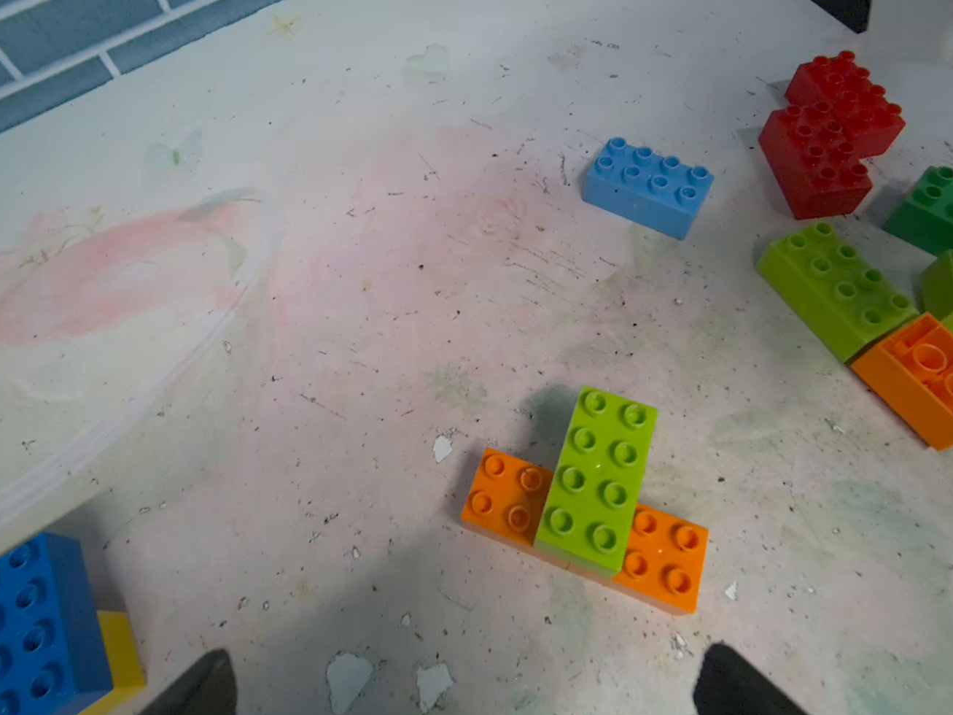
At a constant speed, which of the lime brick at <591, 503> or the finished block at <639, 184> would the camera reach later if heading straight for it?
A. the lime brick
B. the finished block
B
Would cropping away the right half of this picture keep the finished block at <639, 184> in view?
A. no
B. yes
A
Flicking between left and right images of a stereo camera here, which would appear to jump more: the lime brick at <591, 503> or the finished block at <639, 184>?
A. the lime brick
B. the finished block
A
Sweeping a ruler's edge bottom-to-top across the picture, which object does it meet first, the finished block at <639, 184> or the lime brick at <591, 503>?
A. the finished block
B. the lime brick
B
